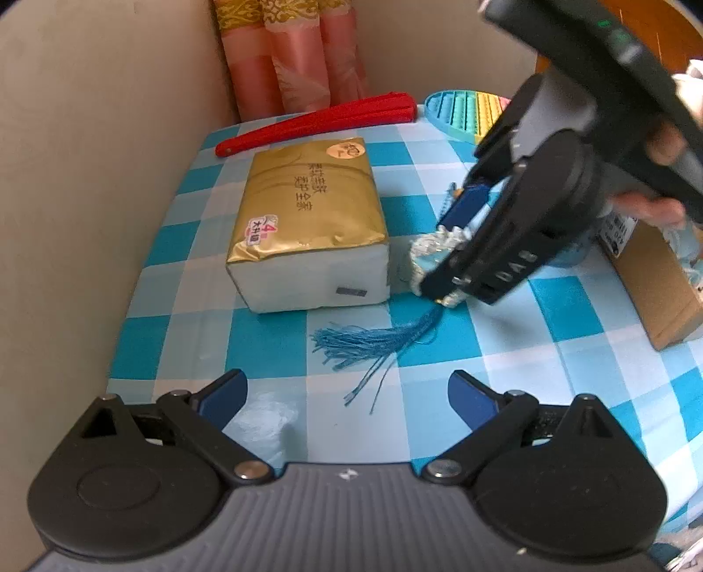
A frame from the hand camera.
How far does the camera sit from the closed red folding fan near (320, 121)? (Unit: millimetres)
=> approx. 383 mm
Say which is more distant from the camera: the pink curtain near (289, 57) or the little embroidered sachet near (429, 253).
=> the pink curtain
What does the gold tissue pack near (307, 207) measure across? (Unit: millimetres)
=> approx. 93 mm
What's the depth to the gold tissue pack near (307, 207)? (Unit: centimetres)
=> approx. 19.8 cm
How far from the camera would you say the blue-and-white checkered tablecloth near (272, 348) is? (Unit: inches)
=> approx. 8.3 in
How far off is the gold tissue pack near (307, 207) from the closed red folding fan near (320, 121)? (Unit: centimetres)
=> approx. 25.3 cm
